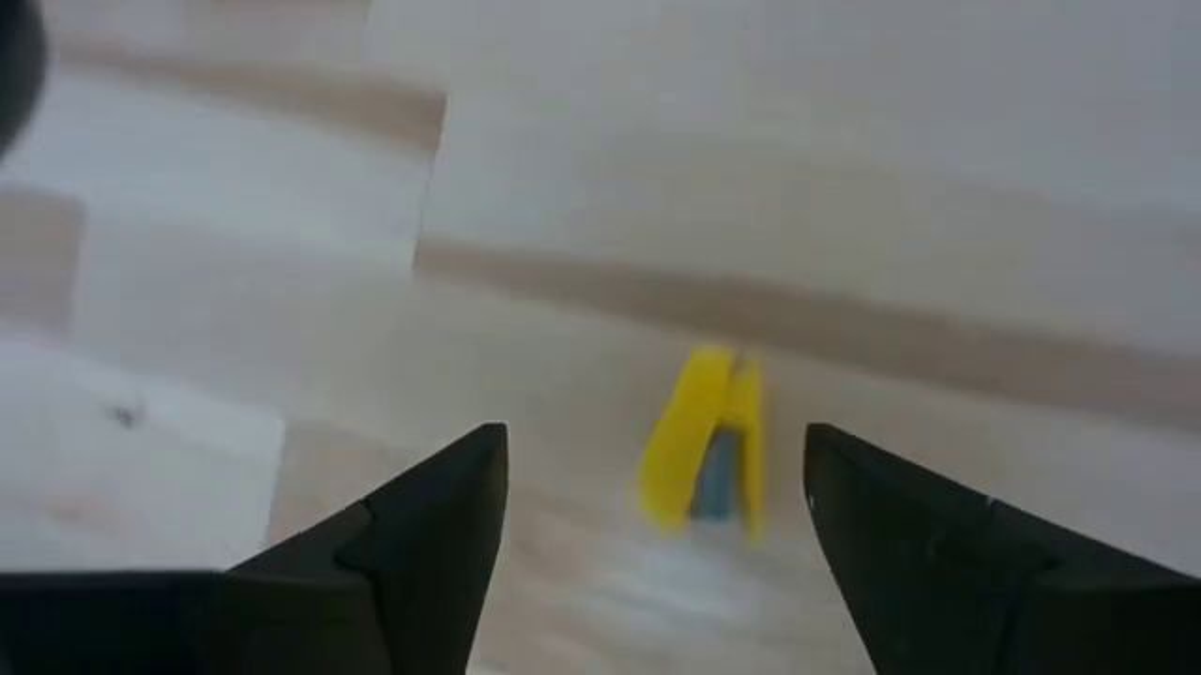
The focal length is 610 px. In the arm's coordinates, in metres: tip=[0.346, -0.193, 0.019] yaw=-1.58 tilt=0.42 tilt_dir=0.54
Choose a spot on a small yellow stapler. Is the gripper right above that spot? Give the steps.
Small yellow stapler: at (704, 447)
Going straight down, the gripper lands at: (671, 437)
Offset right in the image ≈ 0.006 m
Offset up in the image ≈ -0.001 m
Image right, in the arm's axes = (cos(yaw), sin(yaw)) = (cos(-1.58), sin(-1.58)) = (-0.009, -1.000)
Image up, in the arm's axes = (-sin(yaw), cos(yaw)) = (1.000, -0.009)
Move = offset right × image right + offset up × image up = 0.006 × (-0.009, -1.000) + (-0.001) × (1.000, -0.009) = (-0.001, -0.006) m
New position = tip + move = (0.346, -0.193) + (-0.001, -0.006) = (0.345, -0.199) m
Length of the move = √((-0.001)² + (-0.006)²) = 0.006 m
Lined up (within 0.02 m)? 0.006 < 0.02, so yes
